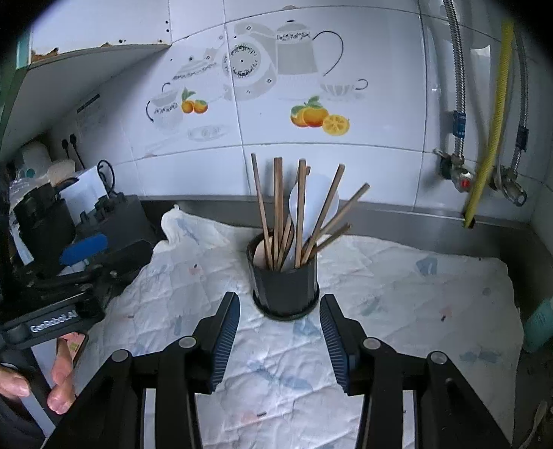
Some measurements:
<question>What's the distance to the spot at pixel 126,208 from the camera position?
A: 84.5 centimetres
B: 45.1 centimetres</question>
<answer>B</answer>
<question>What's the distance to the spot at pixel 117,124 from the camera position?
A: 31.3 centimetres
B: 47.6 centimetres</question>
<answer>B</answer>
<question>What's the distance to the spot at pixel 412,279 from the camera position?
A: 20.0 centimetres
B: 5.6 centimetres
C: 37.8 centimetres
D: 10.5 centimetres</question>
<answer>C</answer>
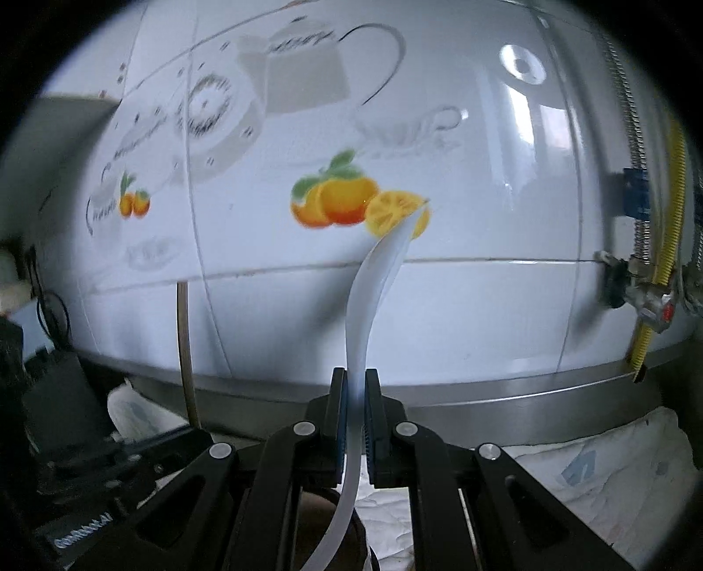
<question>What's the distance to the spot at pixel 459,95 from the camera position?
A: 33.4 centimetres
B: 15.3 centimetres</question>
<answer>B</answer>
<question>What's the distance to the spot at pixel 248,346 from the camera position?
A: 51.1 centimetres
B: 13.2 centimetres
C: 25.9 centimetres</question>
<answer>C</answer>
<question>What's the distance to the spot at pixel 258,353 from the camera position?
A: 52.1 centimetres
B: 13.0 centimetres
C: 26.0 centimetres
D: 6.5 centimetres</question>
<answer>C</answer>
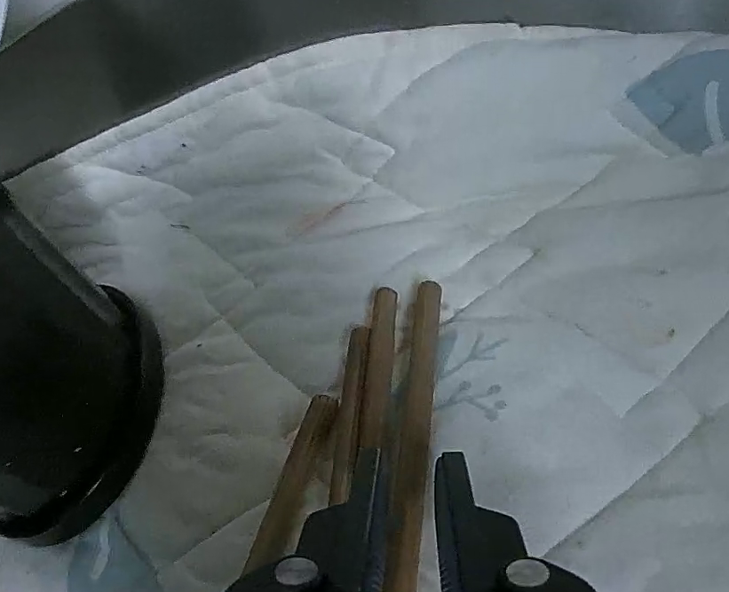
<question>What's the distance to the spot at pixel 483,241 from the camera position?
A: 4.5 centimetres
B: 2.3 centimetres
C: 18.0 centimetres
D: 9.0 centimetres</question>
<answer>C</answer>
<question>What's the distance to the spot at pixel 160,160 from the camera position?
A: 23.6 centimetres
B: 39.2 centimetres
C: 14.3 centimetres</question>
<answer>A</answer>
<question>What's the distance to the spot at pixel 331,347 from the camera position?
A: 67.7 centimetres
B: 17.7 centimetres
C: 34.6 centimetres
D: 9.0 centimetres</question>
<answer>B</answer>
